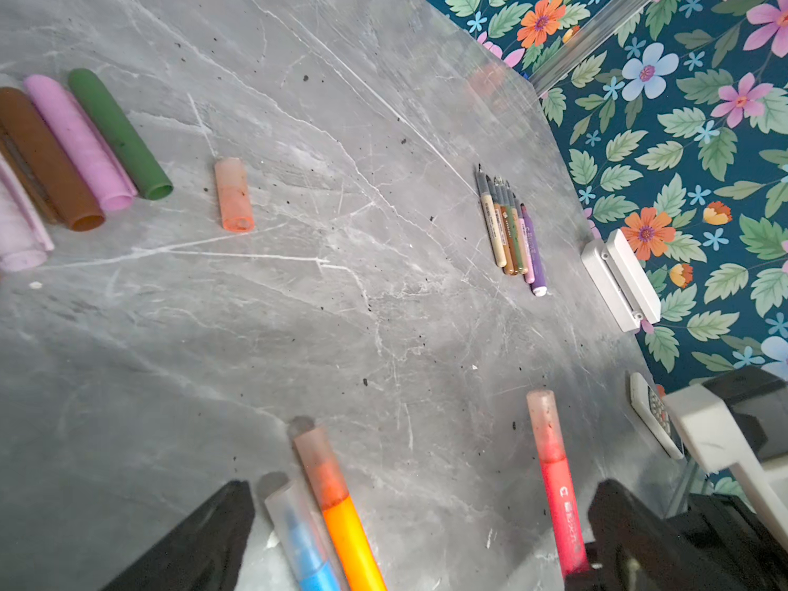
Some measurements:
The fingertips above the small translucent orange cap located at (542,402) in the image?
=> no
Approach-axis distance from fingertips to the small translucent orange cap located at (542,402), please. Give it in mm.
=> 92
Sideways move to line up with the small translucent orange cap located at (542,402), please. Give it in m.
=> right 0.068
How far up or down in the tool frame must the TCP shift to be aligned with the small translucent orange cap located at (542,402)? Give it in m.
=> down 0.051
